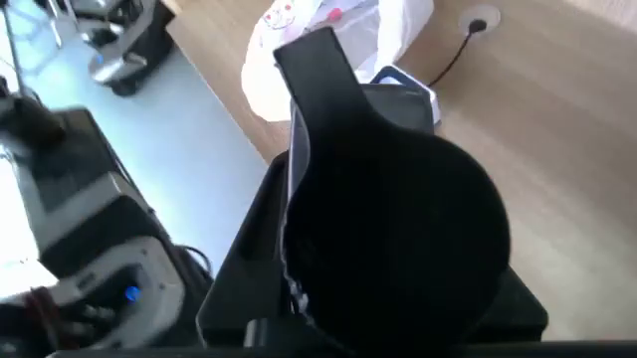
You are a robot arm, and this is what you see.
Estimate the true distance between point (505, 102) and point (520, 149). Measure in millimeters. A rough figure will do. 68 millimeters
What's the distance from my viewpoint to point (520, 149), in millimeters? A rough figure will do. 398 millimeters
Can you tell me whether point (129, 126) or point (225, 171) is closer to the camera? point (225, 171)
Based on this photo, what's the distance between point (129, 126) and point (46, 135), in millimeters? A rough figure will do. 1617 millimeters
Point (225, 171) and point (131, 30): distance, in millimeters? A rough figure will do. 1039 millimeters
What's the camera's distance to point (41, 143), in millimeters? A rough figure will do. 517 millimeters
